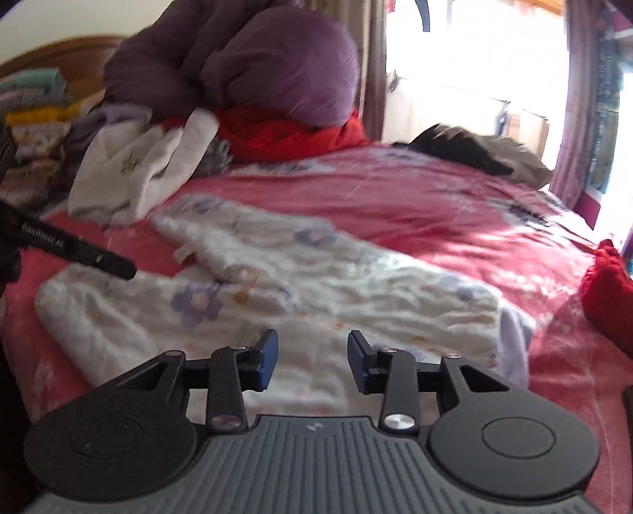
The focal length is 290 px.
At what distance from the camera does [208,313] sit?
236 mm

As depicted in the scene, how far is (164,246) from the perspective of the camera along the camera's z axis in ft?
1.140

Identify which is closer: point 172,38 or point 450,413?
point 450,413

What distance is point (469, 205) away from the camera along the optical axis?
0.535 meters

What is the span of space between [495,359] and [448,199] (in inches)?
16.99

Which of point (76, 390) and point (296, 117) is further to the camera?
point (296, 117)

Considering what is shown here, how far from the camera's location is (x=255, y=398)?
0.183 m

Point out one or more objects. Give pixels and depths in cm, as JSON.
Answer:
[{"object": "dark garment", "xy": [454, 150], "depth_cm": 91.4}, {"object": "trousers", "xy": [355, 276], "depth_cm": 29.1}, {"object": "purple duvet", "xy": [257, 59], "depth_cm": 57.4}]

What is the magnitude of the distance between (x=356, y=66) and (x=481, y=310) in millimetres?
840

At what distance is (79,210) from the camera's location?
1.335ft

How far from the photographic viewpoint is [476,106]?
2.634m

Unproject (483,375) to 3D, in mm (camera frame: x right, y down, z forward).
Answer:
(50, 32, 72)

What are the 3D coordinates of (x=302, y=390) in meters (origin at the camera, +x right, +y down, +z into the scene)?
(-0.007, 0.085, 0.190)

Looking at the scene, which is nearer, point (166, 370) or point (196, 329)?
point (166, 370)

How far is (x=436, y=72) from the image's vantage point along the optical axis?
263.1cm

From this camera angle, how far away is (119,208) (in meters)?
0.422

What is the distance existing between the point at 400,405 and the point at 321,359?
5.82 inches

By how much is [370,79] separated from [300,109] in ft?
5.236
